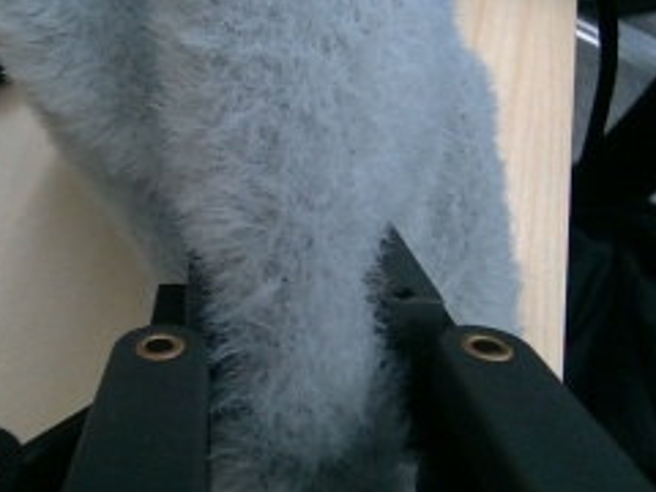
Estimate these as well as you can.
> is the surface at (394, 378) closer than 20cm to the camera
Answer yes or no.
yes
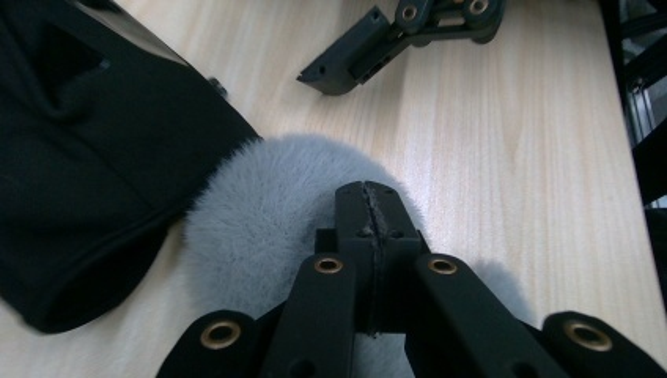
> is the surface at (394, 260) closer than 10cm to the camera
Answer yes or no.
yes
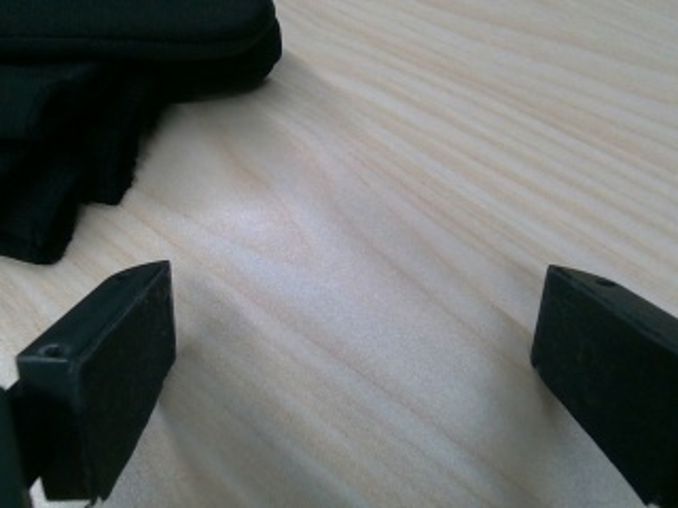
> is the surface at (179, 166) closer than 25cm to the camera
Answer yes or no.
yes
